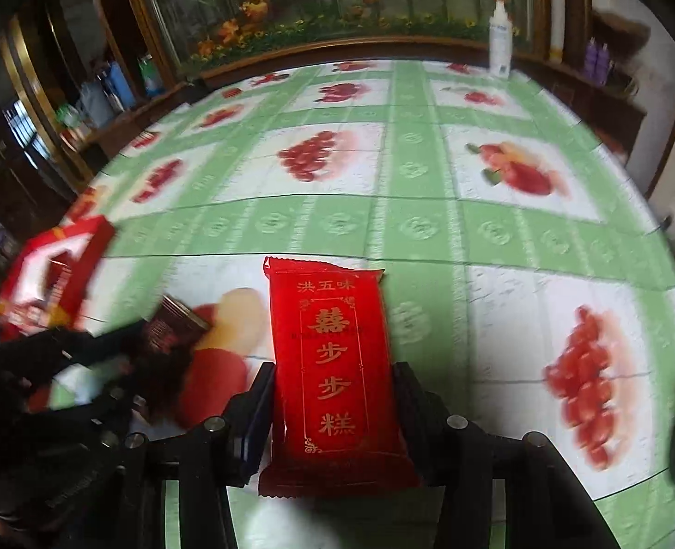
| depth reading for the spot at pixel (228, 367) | 14 centimetres |
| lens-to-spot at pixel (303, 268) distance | 14 centimetres |
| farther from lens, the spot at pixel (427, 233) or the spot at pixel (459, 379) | The spot at pixel (427, 233) |
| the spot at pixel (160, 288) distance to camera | 18 centimetres |
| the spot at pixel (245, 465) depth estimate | 6 centimetres |
